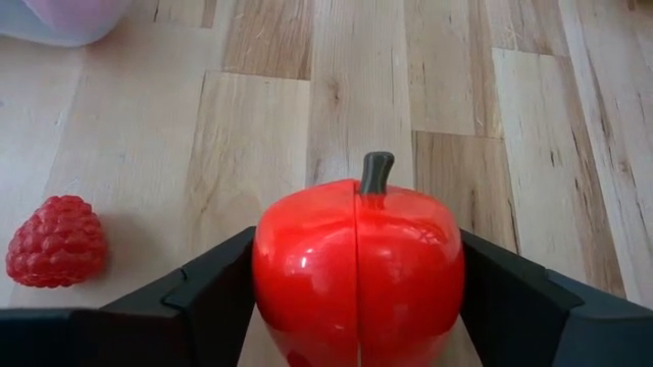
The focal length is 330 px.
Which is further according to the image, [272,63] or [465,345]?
[272,63]

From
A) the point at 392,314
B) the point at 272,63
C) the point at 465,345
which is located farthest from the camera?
the point at 272,63

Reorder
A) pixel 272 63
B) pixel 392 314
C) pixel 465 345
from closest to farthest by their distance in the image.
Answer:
1. pixel 392 314
2. pixel 465 345
3. pixel 272 63

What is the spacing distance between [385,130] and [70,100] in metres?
0.12

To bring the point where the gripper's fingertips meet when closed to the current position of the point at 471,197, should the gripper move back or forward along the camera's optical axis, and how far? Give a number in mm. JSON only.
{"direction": "forward", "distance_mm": 25}

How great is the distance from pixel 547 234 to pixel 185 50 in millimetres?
168

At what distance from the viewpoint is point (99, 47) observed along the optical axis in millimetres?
131

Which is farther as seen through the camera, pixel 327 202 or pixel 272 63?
pixel 272 63

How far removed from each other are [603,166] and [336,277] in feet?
0.49

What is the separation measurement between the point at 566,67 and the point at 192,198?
0.609 ft

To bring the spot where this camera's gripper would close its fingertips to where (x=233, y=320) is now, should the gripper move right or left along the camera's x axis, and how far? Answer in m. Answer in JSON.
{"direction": "left", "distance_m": 0.033}

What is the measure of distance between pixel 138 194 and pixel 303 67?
8.2cm

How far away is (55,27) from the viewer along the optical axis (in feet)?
0.39

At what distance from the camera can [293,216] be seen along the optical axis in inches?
3.11

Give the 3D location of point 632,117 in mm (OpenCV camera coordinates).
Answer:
(149, -34, 160)

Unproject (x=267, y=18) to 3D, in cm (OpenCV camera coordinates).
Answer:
(-2.7, -7.5, 14.7)

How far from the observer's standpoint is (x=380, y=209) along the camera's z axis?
7.6 cm

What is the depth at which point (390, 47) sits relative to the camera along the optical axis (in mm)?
152

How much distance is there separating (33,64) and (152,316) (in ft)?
0.43

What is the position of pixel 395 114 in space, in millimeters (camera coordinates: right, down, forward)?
(28, -30, 141)

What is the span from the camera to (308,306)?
0.07 meters

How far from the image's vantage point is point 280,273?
2.87 inches

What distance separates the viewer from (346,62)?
0.14m

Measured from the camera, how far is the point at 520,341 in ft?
0.23

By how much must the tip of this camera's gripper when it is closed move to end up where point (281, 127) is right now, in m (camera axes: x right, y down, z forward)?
(-0.029, -0.042, 0.021)

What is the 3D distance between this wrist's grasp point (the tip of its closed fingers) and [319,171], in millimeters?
33

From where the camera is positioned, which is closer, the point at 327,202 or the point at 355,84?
the point at 327,202
